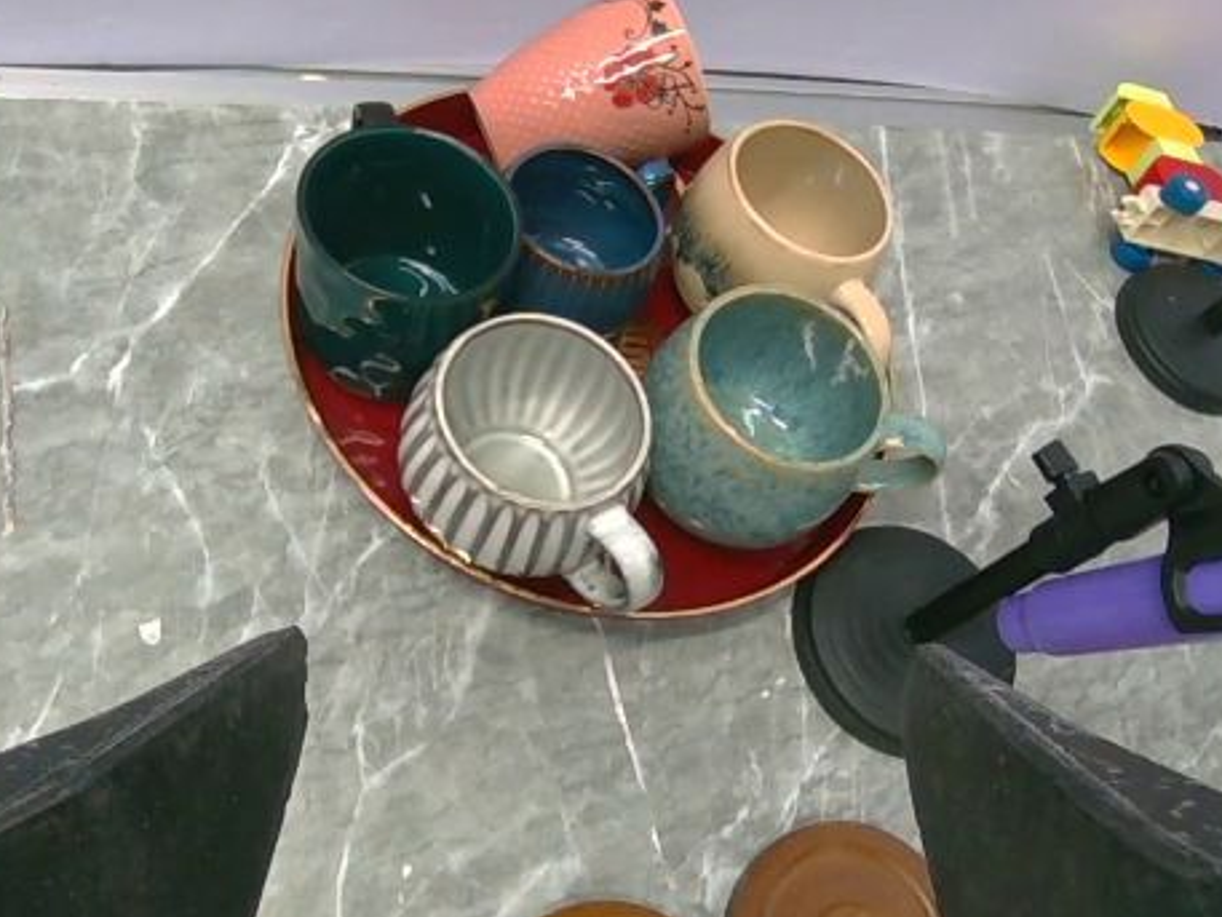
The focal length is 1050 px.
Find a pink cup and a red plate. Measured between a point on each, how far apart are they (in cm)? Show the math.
Pink cup: pixel (608, 78), depth: about 48.5 cm
Red plate: pixel (709, 578), depth: about 47.8 cm
Difference in the image plane: about 23.7 cm
Depth difference = 48.5 - 47.8 = 0.7 cm
Total distance = sqrt(difference in the image plane^2 + depth difference^2) = sqrt(23.7^2 + 0.7^2) = 23.7 cm
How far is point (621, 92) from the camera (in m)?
0.487
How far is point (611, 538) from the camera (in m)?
0.401
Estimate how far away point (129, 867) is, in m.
0.100
